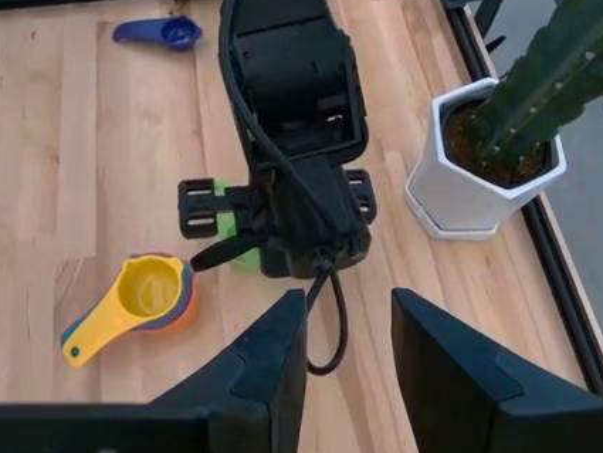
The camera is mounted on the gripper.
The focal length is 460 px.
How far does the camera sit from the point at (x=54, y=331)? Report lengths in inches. 20.0
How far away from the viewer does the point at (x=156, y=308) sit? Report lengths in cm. 47.8
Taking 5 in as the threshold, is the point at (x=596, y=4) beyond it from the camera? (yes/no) Yes.
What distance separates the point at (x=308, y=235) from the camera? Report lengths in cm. 29.6
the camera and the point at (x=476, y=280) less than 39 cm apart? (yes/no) No.
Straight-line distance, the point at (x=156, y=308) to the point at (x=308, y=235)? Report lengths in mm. 252
